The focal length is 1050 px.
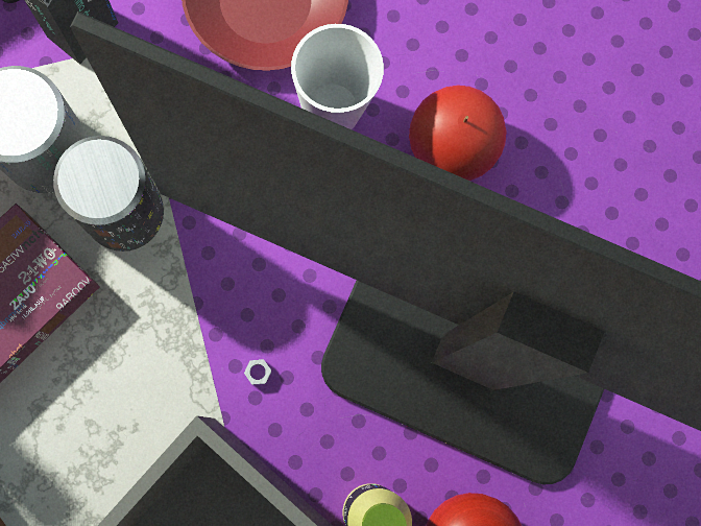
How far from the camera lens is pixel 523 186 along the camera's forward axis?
891 millimetres

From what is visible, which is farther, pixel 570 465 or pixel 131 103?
pixel 570 465

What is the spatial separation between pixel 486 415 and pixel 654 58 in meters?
0.34

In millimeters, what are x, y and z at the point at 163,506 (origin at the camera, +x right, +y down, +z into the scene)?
(-149, 194, 829)

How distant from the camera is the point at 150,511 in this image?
2.717 ft

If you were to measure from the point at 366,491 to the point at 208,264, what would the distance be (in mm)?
230

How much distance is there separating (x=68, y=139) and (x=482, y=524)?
42.4 cm

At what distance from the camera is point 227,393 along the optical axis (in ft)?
2.79

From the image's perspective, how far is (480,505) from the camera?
2.588ft

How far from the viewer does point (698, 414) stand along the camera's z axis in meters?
0.73

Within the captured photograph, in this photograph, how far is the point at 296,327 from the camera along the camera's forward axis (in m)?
0.86

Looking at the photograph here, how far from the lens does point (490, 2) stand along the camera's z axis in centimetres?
91.5

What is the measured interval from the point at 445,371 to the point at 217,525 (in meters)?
0.22

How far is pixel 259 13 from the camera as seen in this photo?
0.90 meters

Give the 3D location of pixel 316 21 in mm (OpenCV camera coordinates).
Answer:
(-29, -206, 893)
